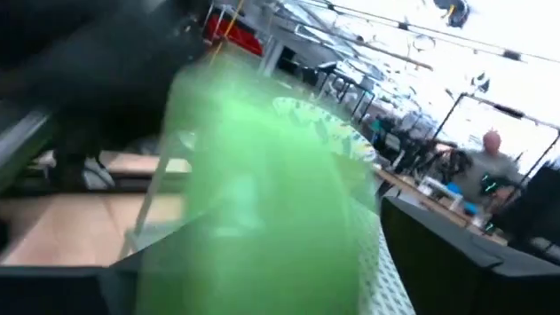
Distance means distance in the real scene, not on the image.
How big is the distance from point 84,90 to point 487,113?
3.718 meters

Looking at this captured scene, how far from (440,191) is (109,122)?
9.612 feet

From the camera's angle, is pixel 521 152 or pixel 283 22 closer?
pixel 521 152

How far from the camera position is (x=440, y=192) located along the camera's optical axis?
2.582m

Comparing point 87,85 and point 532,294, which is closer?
point 532,294

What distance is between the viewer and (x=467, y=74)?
10.800 feet

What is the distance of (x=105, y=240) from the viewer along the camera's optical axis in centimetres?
50.1

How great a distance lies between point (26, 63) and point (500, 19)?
13.640 ft

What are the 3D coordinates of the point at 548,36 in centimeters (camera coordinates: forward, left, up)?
(279.0, -265.5, 119.6)

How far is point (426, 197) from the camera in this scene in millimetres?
2516

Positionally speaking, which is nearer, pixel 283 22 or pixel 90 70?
pixel 90 70

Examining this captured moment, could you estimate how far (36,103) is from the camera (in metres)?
0.092

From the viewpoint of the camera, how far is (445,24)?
3531 millimetres

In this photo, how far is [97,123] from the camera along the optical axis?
0.099m

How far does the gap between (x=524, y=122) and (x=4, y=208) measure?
3.710 meters

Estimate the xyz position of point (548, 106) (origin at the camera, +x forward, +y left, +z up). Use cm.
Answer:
(273.2, -260.5, 49.2)

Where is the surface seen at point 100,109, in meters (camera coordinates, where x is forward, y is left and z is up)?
(0.099, 0.063, 0.017)

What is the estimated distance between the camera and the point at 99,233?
0.507 metres

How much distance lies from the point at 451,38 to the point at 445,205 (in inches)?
87.01

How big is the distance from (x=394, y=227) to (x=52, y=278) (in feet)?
0.294

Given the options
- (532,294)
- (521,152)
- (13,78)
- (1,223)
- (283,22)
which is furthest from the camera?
(283,22)

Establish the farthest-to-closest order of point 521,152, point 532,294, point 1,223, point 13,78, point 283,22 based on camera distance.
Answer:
point 283,22
point 521,152
point 1,223
point 13,78
point 532,294

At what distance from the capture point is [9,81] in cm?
9.0
